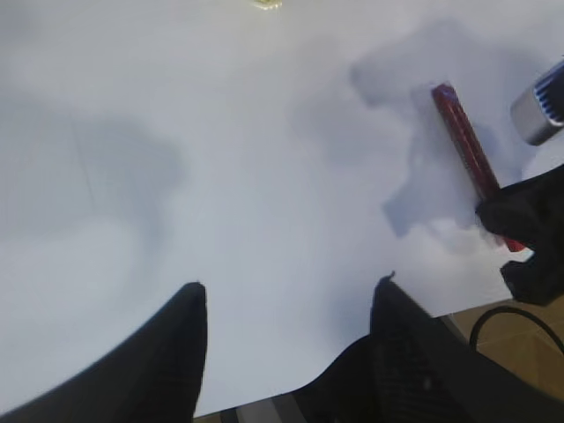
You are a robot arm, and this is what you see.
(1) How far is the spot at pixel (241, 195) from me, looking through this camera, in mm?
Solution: About 282 mm
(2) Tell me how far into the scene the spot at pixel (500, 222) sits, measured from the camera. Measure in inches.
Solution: About 11 in
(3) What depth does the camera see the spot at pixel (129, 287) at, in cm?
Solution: About 27 cm
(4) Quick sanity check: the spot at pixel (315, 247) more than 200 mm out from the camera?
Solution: Yep
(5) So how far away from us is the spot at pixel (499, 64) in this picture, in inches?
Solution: About 13 in
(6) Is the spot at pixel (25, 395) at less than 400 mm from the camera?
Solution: Yep
